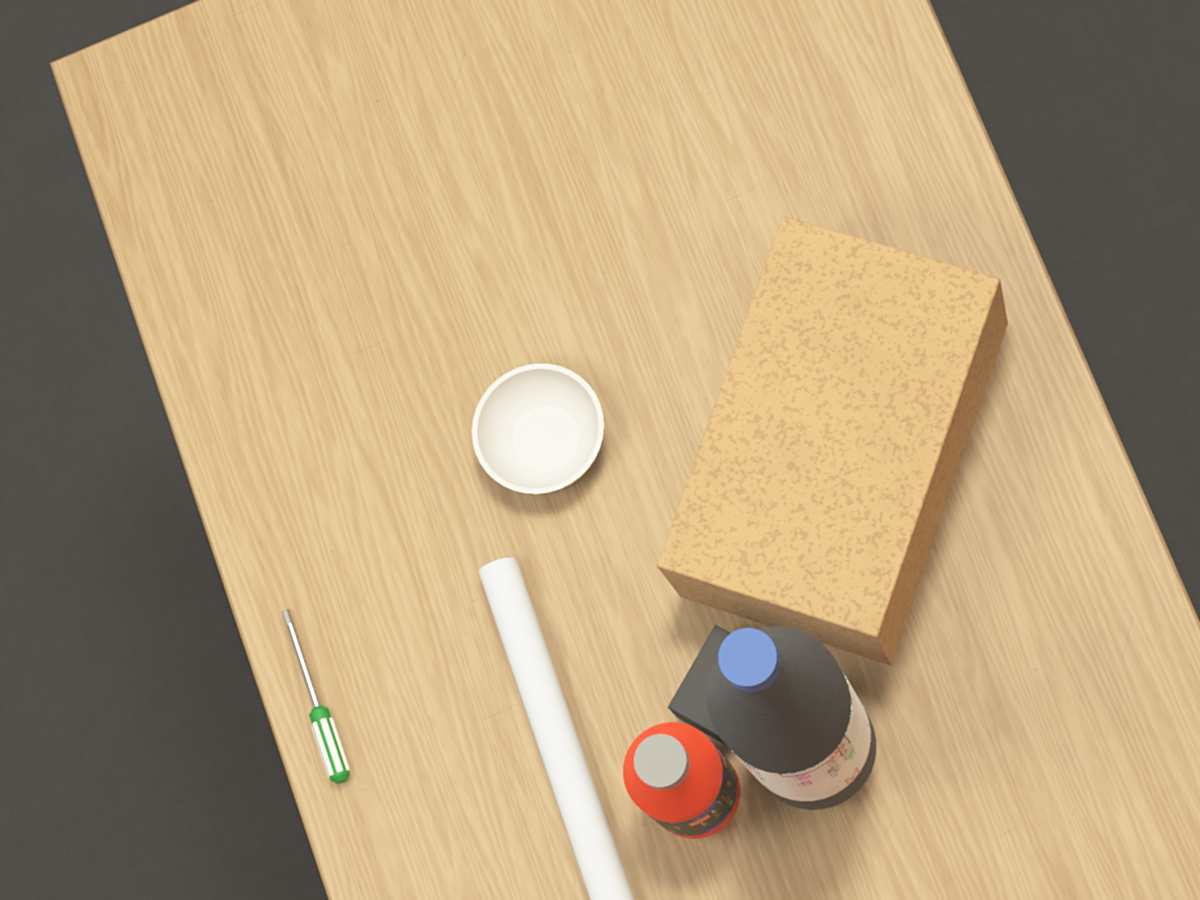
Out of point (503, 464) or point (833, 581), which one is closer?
point (833, 581)

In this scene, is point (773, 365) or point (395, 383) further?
point (395, 383)

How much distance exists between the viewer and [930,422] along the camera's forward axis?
178.7cm

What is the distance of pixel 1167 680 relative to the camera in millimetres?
1819

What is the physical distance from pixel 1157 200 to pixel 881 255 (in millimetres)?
1048

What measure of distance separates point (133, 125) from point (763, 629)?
0.617 m

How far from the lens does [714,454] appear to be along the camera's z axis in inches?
71.09

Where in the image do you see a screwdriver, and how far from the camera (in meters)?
(320,716), 1.893 meters

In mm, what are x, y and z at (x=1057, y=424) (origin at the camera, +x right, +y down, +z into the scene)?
(279, -16, 1869)

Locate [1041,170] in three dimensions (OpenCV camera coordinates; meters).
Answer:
(0.407, -0.258, 2.828)

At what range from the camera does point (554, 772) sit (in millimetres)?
1848

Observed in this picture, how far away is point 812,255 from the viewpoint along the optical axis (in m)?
1.825

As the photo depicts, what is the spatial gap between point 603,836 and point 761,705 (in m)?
0.258

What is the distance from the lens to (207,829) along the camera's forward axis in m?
2.816

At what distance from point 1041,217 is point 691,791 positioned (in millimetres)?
1196

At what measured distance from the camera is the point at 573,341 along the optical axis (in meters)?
1.938

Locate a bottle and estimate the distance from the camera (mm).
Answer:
[681, 780], 1734 mm

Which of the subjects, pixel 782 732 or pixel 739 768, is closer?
pixel 782 732

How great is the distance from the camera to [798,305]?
5.967 feet
